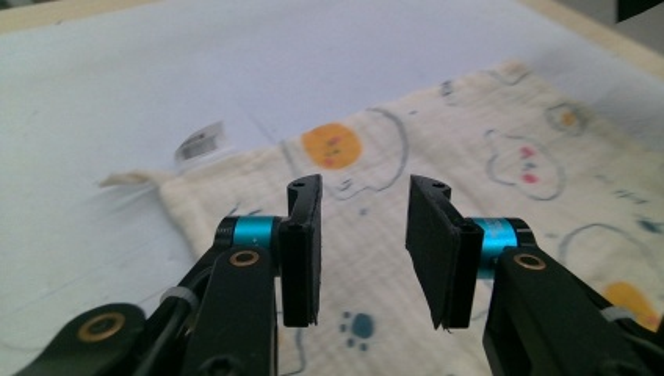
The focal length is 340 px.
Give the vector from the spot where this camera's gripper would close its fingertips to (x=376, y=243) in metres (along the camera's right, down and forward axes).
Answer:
(0.012, 0.020, 0.056)

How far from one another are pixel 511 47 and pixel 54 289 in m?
0.358

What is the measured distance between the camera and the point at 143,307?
13.8 cm

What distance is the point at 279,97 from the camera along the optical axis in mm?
223

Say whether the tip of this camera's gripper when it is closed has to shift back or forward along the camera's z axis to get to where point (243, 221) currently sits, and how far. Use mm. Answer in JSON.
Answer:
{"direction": "back", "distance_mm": 31}

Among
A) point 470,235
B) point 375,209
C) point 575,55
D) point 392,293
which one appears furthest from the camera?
point 575,55

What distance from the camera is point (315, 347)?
0.138 metres

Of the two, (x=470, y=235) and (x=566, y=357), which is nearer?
(x=566, y=357)

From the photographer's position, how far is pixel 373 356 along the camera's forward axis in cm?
13.9

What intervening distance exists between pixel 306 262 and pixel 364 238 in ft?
0.323

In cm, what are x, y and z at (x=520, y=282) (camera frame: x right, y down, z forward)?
(3.6, 1.8, 6.4)

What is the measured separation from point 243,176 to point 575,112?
0.249 m

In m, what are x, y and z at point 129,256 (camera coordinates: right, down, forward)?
(-0.090, 0.030, 0.150)

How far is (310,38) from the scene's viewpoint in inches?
10.59

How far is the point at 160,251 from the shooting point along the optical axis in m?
0.153

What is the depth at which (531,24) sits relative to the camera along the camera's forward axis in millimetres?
331

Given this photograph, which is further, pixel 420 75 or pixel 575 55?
pixel 575 55

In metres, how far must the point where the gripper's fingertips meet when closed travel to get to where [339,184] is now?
0.075

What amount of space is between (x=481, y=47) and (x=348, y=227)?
0.731 feet

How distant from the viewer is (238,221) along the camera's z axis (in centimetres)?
8.3

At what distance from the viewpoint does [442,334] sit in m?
0.147

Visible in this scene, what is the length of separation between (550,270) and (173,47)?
0.262m

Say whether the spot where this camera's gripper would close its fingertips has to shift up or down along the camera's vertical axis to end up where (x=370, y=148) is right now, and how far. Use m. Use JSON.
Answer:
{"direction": "up", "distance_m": 0.032}

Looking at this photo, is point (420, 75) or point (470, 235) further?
point (420, 75)

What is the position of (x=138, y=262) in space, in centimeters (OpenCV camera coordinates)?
(-8.6, 3.3, 14.9)

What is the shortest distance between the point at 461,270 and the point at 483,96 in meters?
0.216

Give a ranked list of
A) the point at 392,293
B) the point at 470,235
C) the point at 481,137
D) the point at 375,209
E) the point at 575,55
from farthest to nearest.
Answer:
1. the point at 575,55
2. the point at 481,137
3. the point at 375,209
4. the point at 392,293
5. the point at 470,235
